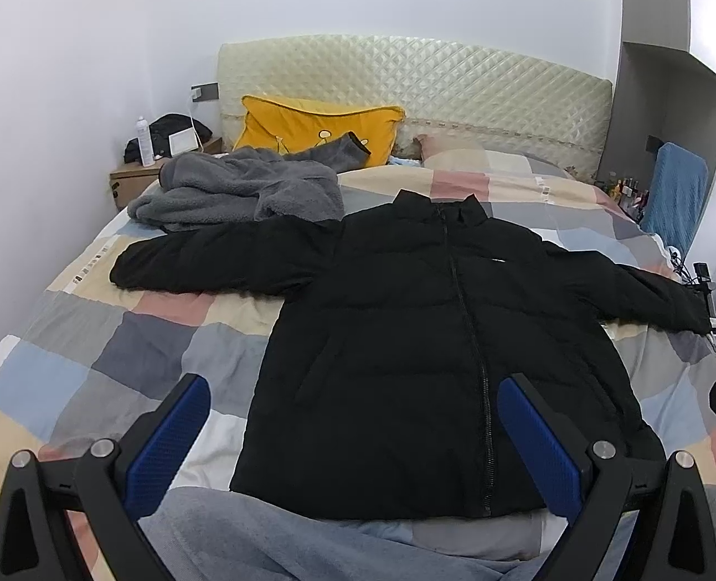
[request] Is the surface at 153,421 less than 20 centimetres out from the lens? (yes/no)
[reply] yes
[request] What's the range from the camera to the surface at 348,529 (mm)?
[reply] 271 millimetres
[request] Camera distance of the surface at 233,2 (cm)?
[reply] 99.8 centimetres
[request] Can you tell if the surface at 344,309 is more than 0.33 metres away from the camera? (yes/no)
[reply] yes
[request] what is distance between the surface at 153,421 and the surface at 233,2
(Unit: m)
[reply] 1.643 metres
